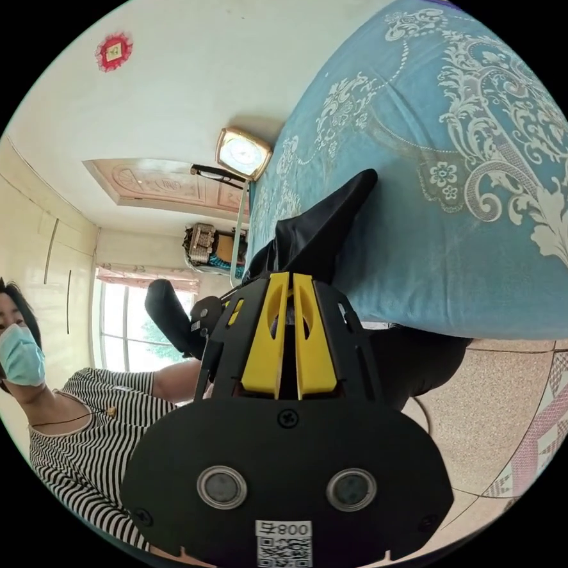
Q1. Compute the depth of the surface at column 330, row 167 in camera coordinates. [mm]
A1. 369 millimeters

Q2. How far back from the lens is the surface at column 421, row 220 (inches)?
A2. 6.5 inches

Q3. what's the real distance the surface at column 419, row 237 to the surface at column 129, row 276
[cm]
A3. 375.3 centimeters

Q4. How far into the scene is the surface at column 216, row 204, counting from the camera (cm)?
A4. 199.7 centimeters

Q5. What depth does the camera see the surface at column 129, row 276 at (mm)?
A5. 2519 millimeters

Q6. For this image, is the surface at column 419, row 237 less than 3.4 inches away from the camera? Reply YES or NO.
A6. NO

